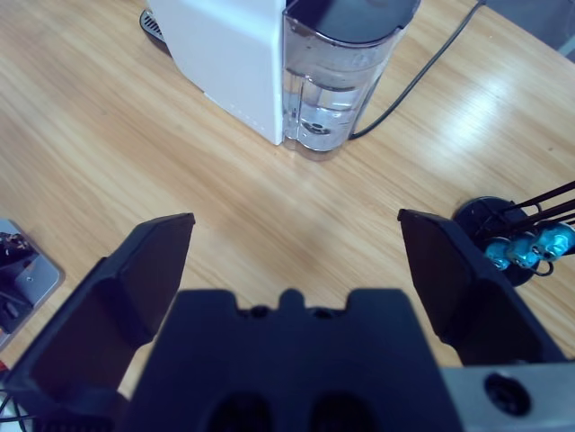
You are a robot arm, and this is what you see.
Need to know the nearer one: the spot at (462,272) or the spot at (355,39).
The spot at (462,272).
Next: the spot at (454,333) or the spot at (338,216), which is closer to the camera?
The spot at (454,333).
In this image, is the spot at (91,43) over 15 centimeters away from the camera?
Yes.
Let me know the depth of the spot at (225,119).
34.8 centimeters.
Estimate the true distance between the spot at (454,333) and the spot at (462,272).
2.1 centimeters.
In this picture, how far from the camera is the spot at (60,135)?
33.2 centimeters.
